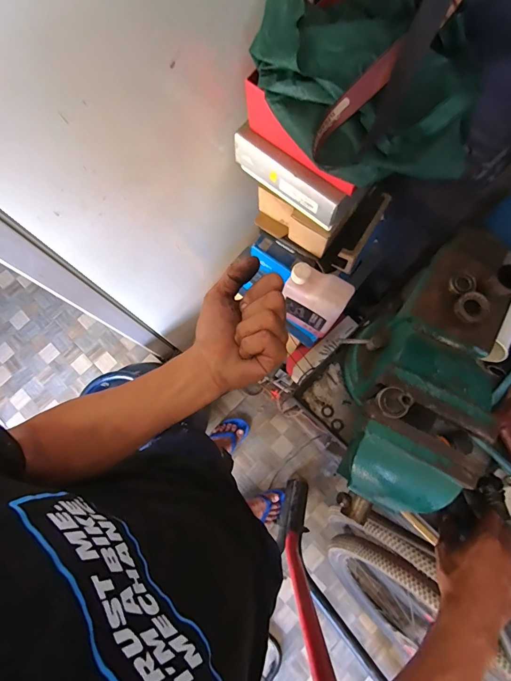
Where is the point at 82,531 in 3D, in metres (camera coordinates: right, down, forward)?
(-0.113, 0.125, 0.239)

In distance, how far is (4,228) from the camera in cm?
43.4

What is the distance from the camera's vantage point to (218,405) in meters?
1.424

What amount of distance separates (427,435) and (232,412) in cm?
110.1

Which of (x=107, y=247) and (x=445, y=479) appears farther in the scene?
(x=107, y=247)

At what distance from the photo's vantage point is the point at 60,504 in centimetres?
24.8

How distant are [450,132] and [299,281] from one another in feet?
1.096

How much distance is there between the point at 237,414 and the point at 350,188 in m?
1.043

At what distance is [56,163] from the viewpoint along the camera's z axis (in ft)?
1.362

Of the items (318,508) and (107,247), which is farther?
(318,508)

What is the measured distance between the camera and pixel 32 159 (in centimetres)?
39.6

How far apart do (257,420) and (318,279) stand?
851mm

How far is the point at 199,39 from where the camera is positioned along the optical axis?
0.436 meters

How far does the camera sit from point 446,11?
1.121 feet

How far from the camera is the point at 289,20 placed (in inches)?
16.85

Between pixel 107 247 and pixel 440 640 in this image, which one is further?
pixel 107 247

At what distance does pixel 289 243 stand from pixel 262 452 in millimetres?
915

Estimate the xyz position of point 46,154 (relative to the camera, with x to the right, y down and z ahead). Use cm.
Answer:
(-22.9, -20.4, 40.2)

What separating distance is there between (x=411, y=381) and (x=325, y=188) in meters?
0.322

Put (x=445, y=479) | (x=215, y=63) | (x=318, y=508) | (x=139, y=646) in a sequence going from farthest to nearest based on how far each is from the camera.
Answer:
(x=318, y=508)
(x=215, y=63)
(x=445, y=479)
(x=139, y=646)

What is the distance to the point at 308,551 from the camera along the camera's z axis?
131.5 cm

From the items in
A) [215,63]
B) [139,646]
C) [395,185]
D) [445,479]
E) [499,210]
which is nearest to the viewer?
[139,646]

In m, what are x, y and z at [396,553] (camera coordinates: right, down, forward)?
(0.331, 0.501, 0.860)
